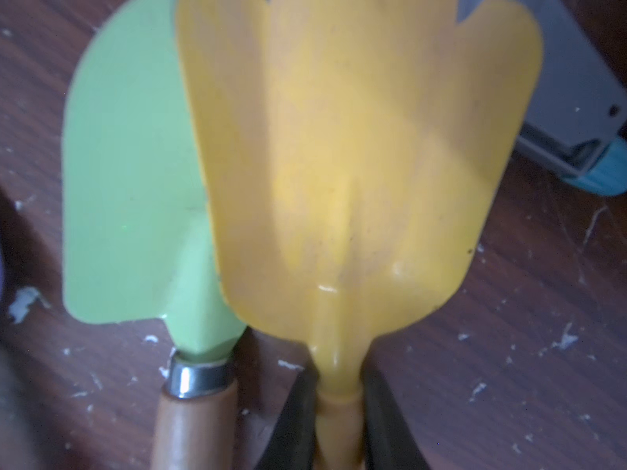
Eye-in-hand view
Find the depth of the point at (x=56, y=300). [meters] ~0.093 m
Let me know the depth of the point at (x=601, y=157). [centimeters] ~7.4 cm
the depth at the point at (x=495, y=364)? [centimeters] ~10.0 cm
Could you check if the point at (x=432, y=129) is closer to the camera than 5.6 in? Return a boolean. true
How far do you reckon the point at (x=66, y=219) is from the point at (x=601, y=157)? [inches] ~6.4 in
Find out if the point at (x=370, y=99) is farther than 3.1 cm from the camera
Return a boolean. true
